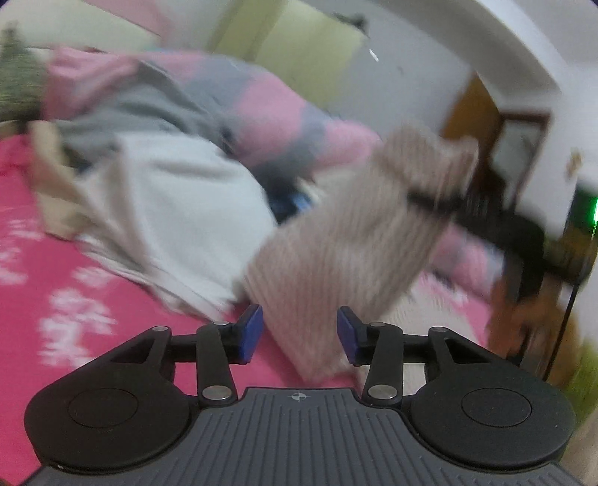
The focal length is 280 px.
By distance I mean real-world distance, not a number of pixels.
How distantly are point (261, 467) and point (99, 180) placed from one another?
0.346m

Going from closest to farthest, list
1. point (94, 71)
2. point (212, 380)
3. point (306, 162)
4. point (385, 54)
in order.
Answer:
point (212, 380) → point (94, 71) → point (306, 162) → point (385, 54)

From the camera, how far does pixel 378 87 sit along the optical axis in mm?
2127

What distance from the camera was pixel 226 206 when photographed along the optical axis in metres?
0.368

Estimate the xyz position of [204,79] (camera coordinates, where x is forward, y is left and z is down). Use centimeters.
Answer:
(48.0, 19.9, -34.1)

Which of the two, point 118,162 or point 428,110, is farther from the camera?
point 428,110

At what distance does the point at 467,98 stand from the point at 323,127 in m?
2.111

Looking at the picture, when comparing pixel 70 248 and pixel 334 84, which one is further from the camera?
pixel 334 84

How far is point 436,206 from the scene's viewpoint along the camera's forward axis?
0.204 metres

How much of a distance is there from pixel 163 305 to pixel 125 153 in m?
0.179

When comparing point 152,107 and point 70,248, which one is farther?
point 152,107

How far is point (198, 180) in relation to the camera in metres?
0.346

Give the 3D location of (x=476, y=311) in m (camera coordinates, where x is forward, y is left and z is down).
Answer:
(0.822, -0.619, 0.237)

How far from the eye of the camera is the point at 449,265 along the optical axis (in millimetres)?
885

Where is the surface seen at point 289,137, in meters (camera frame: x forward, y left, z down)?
(0.583, 0.026, -0.234)

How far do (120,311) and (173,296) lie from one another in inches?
2.53

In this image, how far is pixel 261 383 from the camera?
0.834 feet

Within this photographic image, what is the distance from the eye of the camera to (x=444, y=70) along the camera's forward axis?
1.999 m

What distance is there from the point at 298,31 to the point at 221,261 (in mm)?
2096

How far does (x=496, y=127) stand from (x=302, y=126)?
2.669 m

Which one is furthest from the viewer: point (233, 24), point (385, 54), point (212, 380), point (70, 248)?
point (385, 54)

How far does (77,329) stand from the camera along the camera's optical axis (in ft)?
0.601

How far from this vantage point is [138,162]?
0.276m
